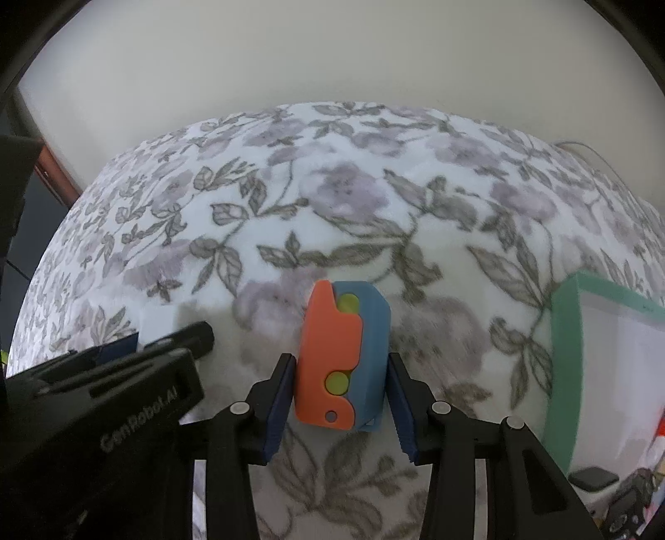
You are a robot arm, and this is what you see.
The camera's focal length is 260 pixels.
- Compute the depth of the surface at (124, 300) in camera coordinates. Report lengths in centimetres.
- 17.1 cm
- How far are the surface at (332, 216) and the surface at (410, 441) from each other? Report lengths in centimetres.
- 15.0 cm
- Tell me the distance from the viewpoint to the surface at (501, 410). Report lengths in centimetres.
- 10.5 cm
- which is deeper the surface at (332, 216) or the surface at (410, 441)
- the surface at (332, 216)
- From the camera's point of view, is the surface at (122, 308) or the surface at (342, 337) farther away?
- the surface at (122, 308)
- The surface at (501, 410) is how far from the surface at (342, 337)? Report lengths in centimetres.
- 9.5 cm
